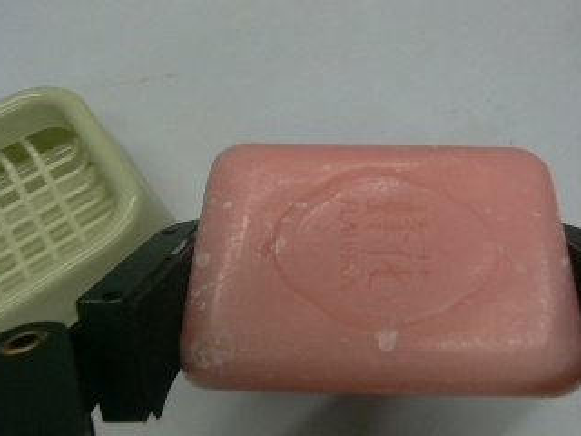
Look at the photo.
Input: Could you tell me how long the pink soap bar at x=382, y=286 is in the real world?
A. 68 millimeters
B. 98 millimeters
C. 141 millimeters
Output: A. 68 millimeters
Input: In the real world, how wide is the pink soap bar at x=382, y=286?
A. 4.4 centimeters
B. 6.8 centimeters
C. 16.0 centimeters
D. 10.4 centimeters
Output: A. 4.4 centimeters
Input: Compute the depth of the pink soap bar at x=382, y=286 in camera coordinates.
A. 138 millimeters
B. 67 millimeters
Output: B. 67 millimeters
